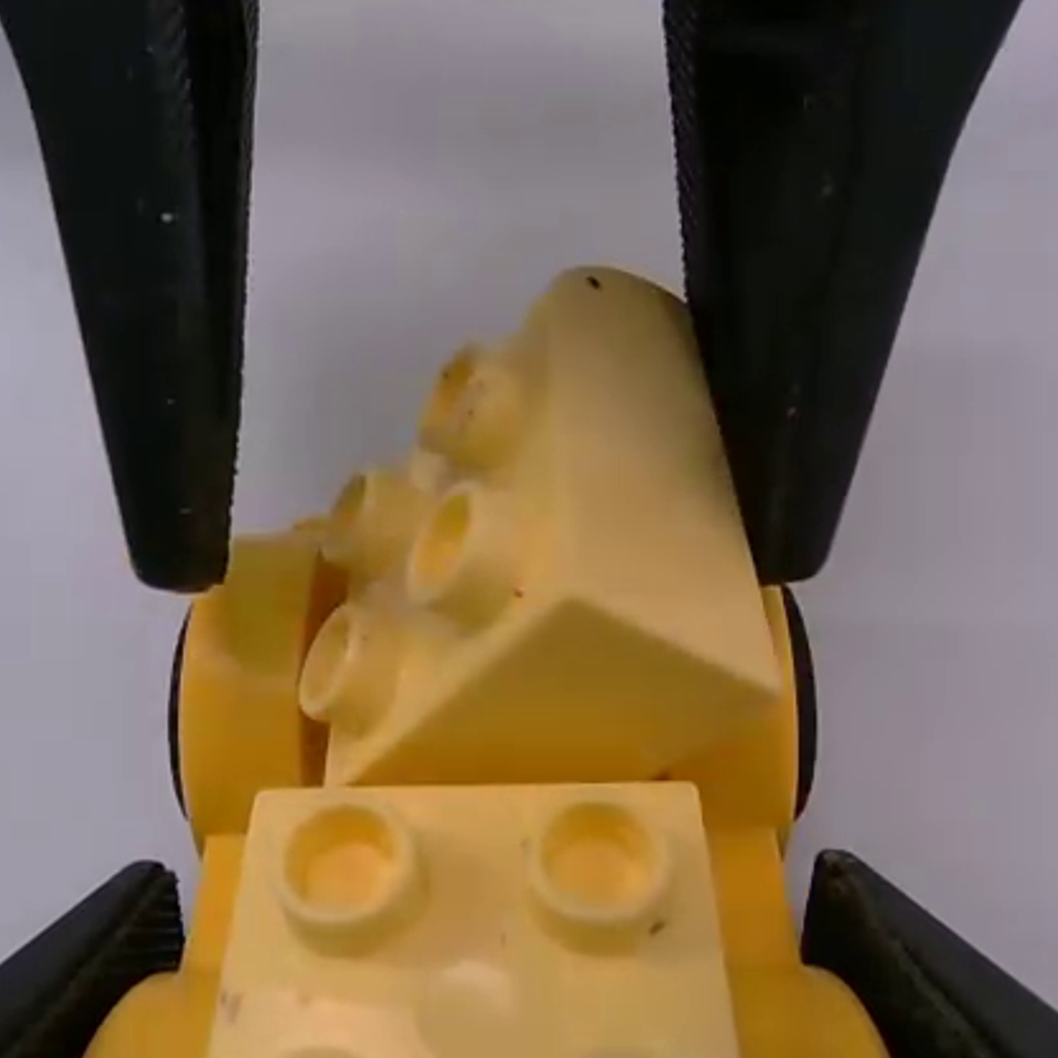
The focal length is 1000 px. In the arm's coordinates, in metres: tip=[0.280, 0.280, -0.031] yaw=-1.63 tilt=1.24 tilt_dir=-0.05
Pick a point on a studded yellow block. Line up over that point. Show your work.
Studded yellow block: pixel (476, 1008)
Going straight down, the gripper lands at: (488, 914)
Gap right in the picture ≈ 0.000 m
Gap up in the picture ≈ -0.020 m
Picture right, in the arm's axes = (cos(yaw), sin(yaw)) = (cos(-1.63), sin(-1.63)) = (-0.059, -0.998)
Picture up, in the arm's axes = (-sin(yaw), cos(yaw)) = (0.998, -0.059)
Move = gap right * picture right + gap up * picture up = 0.000 * (-0.059, -0.998) + (-0.020) * (0.998, -0.059) = (-0.020, 0.001) m
Target = tip + move = (0.280, 0.280) + (-0.020, 0.001) = (0.260, 0.281) m
Distance to move = sqrt((-0.020)^2 + 0.001^2) = 0.02002 m
Lined up already (within 0.02 m)? 0.02002 >= 0.02, so no
